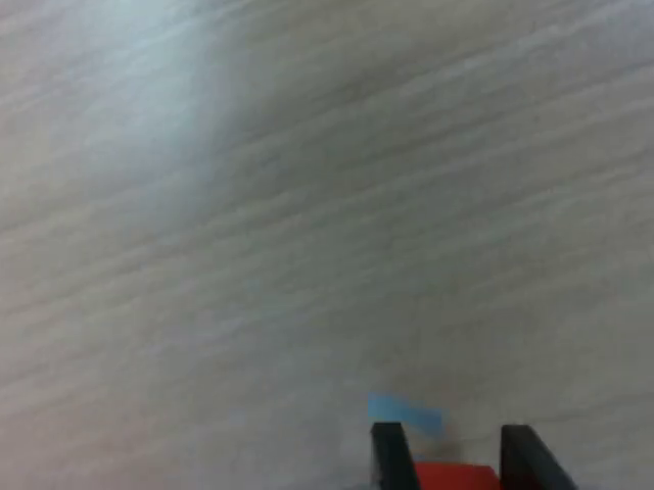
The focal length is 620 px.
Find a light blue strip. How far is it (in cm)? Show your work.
Pixel: (384, 408)
Edge pixels: (368, 404), (442, 423)
Size in the image = √((442 − 368)² + (423 − 404)²) = 76 px
True size ≈ 2.3 cm
Distance = focal length × true size / size in the image = 620 × 2.3 / 76 = 18.8 cm
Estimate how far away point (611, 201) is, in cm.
17.2
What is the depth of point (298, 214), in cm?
18.2
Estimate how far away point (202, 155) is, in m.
0.182
